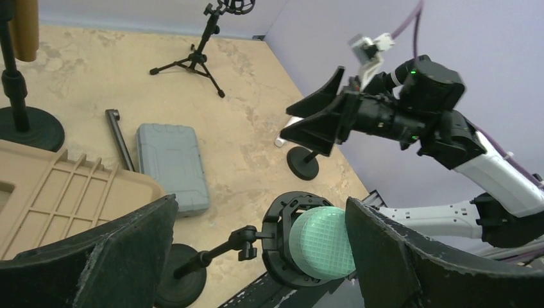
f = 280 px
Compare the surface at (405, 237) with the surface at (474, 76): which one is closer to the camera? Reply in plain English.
The surface at (405, 237) is in front.
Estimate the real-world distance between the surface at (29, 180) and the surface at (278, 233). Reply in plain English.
Roughly 24.9 centimeters in a straight line.
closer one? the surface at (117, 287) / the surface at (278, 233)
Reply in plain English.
It's the surface at (117, 287).
